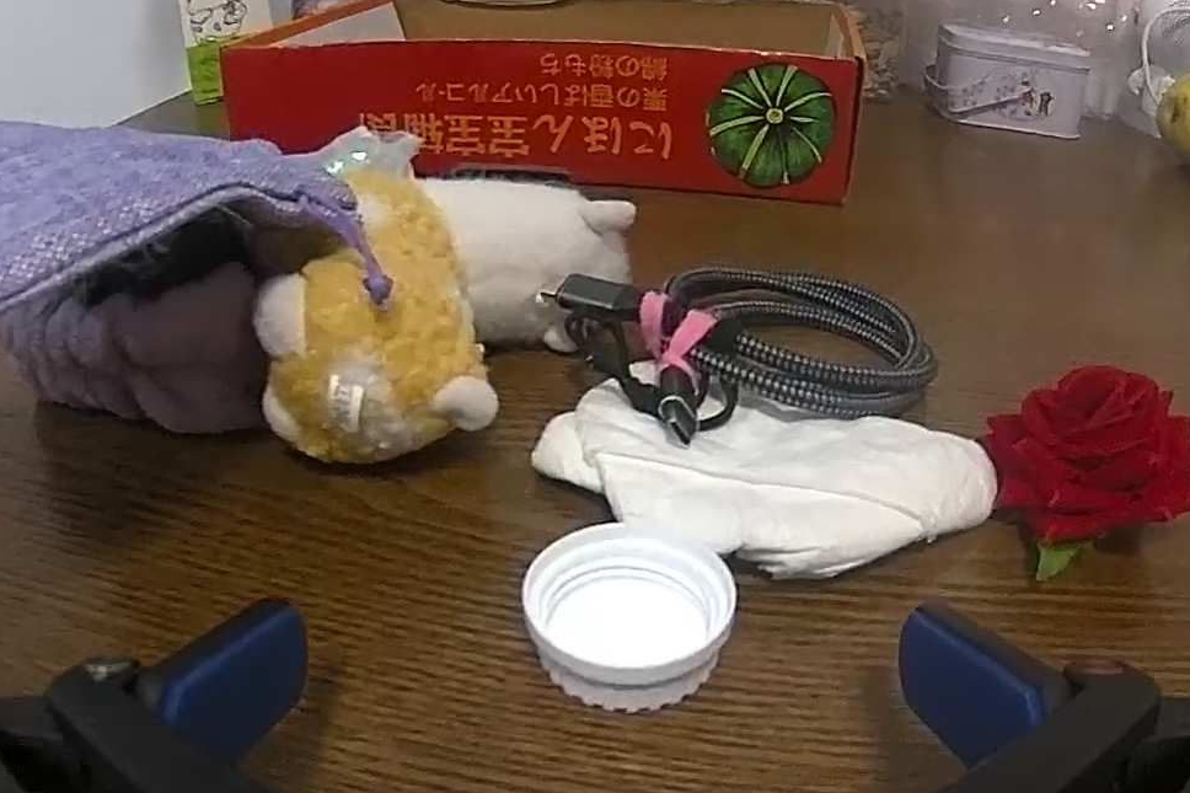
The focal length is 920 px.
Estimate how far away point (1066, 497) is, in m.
0.19
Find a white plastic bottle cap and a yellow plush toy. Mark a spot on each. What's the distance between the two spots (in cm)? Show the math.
White plastic bottle cap: pixel (627, 607), depth ≈ 17.1 cm
Yellow plush toy: pixel (368, 379), depth ≈ 20.7 cm
Gap across the image ≈ 7.4 cm
Depth gap = 20.7 - 17.1 = 3.6 cm
Total distance = √(gap across the image² + depth gap²) = √(7.4² + 3.6²) = 8.2 cm
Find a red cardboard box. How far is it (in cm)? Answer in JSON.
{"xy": [634, 91], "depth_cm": 40.2}
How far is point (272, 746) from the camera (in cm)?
15.8
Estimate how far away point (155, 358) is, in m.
0.23
